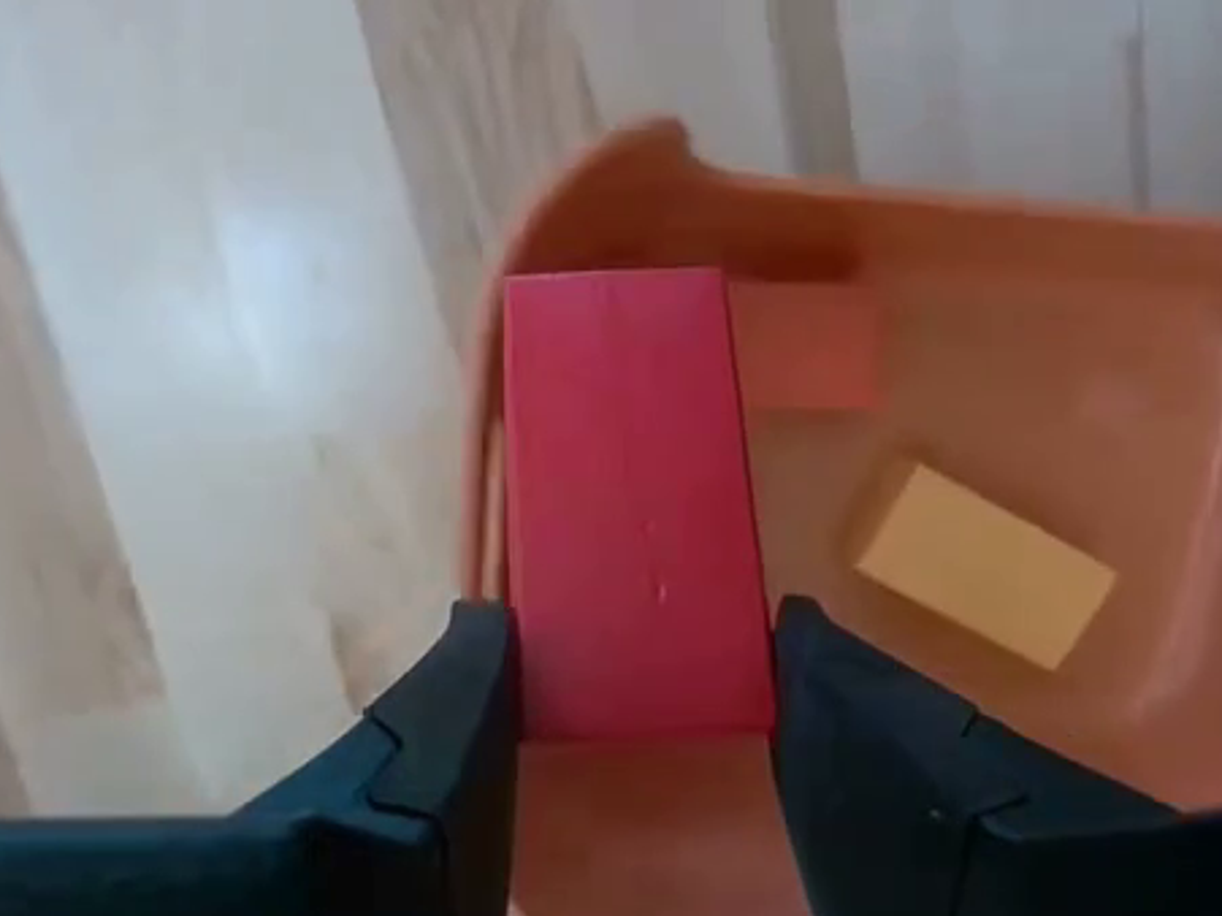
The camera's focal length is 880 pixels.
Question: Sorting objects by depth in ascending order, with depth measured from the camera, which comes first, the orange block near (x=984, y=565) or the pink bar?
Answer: The pink bar.

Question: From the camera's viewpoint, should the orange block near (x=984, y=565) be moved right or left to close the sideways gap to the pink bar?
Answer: Left.

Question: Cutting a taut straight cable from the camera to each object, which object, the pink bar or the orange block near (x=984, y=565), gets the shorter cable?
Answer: The pink bar.

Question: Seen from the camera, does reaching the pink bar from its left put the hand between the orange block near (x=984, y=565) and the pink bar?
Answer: No.

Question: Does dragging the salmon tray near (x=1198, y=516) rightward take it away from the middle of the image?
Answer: Yes.

